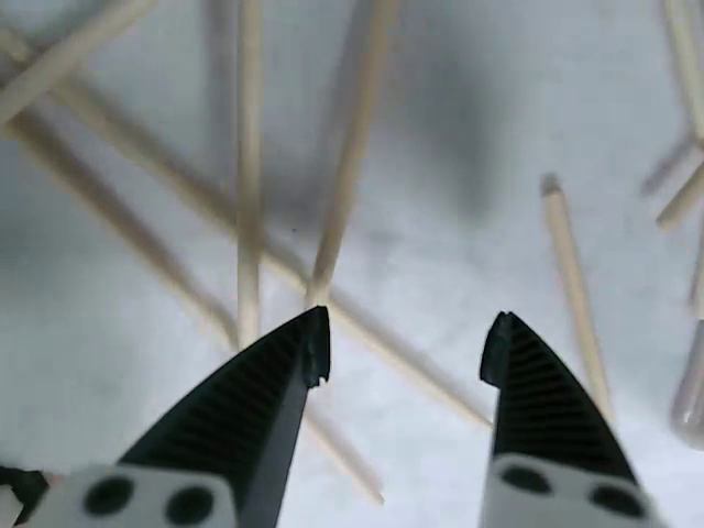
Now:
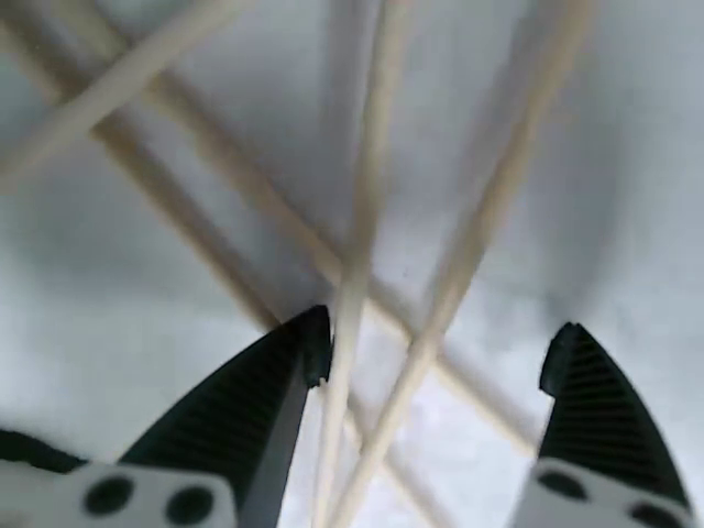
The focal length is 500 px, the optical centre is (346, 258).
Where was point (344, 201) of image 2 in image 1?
[237, 174]
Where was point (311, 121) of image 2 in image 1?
[200, 107]
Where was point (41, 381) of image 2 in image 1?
out of view
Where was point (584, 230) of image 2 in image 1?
[428, 179]
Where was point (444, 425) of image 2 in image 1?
[354, 374]
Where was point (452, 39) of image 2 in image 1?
[300, 36]
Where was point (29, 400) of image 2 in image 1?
out of view
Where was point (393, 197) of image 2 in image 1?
[276, 167]
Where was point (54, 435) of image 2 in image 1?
out of view
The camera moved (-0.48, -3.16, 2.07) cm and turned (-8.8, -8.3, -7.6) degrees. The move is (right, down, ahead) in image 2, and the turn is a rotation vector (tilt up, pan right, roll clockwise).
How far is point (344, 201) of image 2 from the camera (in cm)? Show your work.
Match in image 1: (237, 174)
Lens distortion: small
Without the rotation = (237, 174) rotated by (8.8, 8.3, 7.6) degrees = (326, 85)
Disparity in y = 85 − 201 = -116 px
Pixels from centre = 85 − 258 = -173 px
Depth = (focal length × move down − pixels from centre × move ahead) / disparity = (500 × (-3.16) − (-173) × 2.07) / (-116) = (-1580 − (-358.11)) / (-116) = -1221.89 / (-116) = 10.5 cm
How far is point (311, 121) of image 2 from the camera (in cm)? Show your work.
Match in image 1: (200, 107)
Lens distortion: small
Without the rotation = (200, 107) rotated by (8.8, 8.3, 7.6) degrees = (296, 10)
Disparity in y = 10 − 121 = -111 px
Pixels from centre = 10 − 258 = -248 px
Depth = (focal length × move down − pixels from centre × move ahead) / disparity = (500 × (-3.16) − (-248) × 2.07) / (-111) = (-1580 − (-513.36)) / (-111) = -1066.64 / (-111) = 9.6 cm
